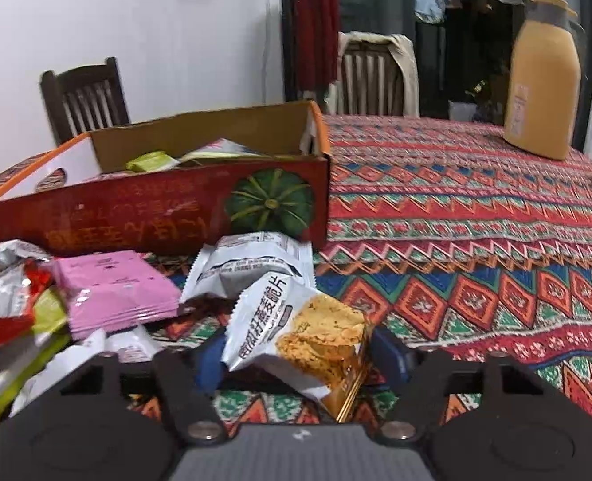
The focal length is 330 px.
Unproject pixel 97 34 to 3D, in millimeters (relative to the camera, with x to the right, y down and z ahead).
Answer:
(-739, -776, 885)

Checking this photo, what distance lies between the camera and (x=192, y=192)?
0.674 feet

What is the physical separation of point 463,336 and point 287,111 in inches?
12.91

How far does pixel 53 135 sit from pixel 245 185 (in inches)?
37.67

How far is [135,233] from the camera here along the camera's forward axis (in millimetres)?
224

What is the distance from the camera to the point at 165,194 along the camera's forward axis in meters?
0.20

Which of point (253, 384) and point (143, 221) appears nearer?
point (253, 384)

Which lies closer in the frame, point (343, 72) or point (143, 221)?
point (143, 221)

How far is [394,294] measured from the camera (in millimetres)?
194

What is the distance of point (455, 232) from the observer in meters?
0.25

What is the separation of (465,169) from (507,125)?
0.25m

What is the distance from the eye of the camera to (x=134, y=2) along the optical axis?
1.06m

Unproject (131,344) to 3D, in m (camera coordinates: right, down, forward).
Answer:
(-0.083, 0.051, 0.146)

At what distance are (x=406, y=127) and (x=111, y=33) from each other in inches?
47.05

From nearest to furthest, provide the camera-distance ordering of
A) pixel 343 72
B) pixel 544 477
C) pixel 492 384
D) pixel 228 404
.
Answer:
pixel 544 477 → pixel 492 384 → pixel 228 404 → pixel 343 72

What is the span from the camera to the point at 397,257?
0.23m

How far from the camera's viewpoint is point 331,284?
20.5cm

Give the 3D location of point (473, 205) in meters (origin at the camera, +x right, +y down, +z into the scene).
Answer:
(0.174, -0.036, 0.291)

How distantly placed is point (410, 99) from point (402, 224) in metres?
1.44

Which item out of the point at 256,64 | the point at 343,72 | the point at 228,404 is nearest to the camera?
the point at 228,404

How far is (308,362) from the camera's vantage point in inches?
4.61

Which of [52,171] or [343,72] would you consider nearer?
[52,171]

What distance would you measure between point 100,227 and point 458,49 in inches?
146.92
